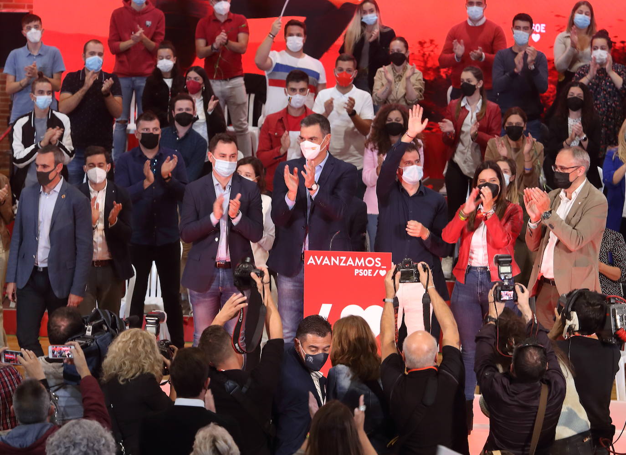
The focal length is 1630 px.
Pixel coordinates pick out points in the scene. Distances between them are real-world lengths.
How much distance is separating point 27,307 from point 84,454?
5617 millimetres

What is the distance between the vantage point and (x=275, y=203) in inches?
392

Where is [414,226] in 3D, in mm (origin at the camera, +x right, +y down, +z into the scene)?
(608, -5, 9797)

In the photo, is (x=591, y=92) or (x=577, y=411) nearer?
(x=577, y=411)

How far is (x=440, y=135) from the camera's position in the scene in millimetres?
15828

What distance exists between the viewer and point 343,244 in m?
10.2

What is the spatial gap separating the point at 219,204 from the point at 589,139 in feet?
17.3

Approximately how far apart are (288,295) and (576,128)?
15.6 feet

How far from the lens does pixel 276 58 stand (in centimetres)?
1600

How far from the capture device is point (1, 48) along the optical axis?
19281 mm

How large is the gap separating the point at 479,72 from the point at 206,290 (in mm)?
4959

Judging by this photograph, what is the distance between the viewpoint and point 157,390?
7.48 metres

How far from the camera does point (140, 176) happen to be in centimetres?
1272

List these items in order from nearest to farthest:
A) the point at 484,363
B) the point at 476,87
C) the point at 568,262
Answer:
the point at 484,363 → the point at 568,262 → the point at 476,87

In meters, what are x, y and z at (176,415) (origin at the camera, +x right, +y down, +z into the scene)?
(-0.54, 0.74, 6.44)

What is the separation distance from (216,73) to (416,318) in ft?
23.9

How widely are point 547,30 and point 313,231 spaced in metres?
8.60

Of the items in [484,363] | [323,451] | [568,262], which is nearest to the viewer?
[323,451]

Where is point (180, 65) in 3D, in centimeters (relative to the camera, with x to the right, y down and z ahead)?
(-153, -186, 1880)

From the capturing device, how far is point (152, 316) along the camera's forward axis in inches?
338

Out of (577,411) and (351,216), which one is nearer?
(577,411)

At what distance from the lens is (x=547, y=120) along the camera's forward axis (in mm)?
15336

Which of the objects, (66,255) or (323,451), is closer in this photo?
(323,451)
